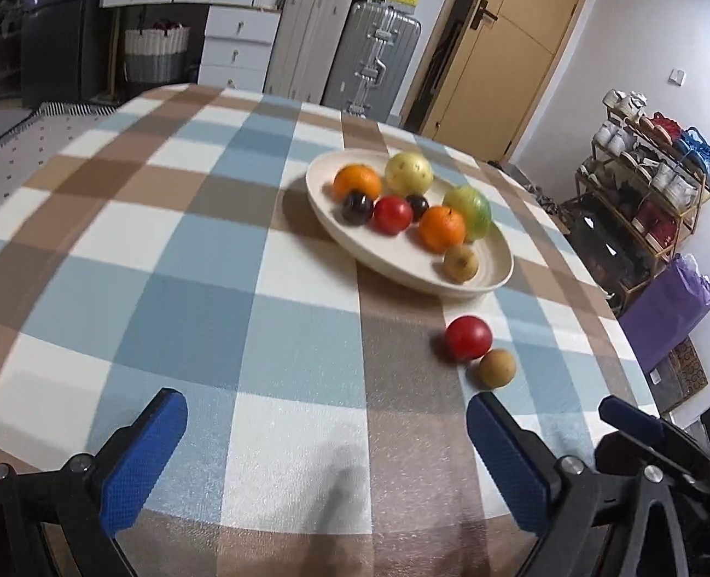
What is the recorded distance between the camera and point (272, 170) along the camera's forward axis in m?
0.303

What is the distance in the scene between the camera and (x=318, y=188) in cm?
28.4

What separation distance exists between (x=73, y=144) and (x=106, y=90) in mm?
1885

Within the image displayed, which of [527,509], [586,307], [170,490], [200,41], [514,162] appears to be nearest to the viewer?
[527,509]

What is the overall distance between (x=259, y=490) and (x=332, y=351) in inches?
3.40

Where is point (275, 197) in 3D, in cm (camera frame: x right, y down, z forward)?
(-6.6, -7.7, 27.1)

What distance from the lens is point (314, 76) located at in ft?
4.652

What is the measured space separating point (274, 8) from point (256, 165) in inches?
59.01

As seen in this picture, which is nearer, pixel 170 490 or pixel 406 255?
pixel 170 490

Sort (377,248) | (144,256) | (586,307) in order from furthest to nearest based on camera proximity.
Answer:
1. (586,307)
2. (377,248)
3. (144,256)

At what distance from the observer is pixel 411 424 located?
0.555 ft

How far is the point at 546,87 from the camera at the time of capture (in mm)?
1864

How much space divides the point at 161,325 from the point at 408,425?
0.142 meters

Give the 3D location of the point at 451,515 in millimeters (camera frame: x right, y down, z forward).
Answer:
(52, 114, 138)

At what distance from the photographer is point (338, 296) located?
216 millimetres

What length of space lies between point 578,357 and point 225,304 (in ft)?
1.017

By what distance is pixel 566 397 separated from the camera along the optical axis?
22.6 centimetres

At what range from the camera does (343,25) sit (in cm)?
122.9

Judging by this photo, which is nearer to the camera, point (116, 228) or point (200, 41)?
point (116, 228)

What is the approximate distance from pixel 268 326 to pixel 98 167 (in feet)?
0.759

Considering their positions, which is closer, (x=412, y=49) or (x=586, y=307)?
(x=586, y=307)

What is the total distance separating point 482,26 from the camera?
4.727ft

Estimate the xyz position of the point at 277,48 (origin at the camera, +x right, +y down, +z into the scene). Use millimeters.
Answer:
(-343, -1155, 1287)
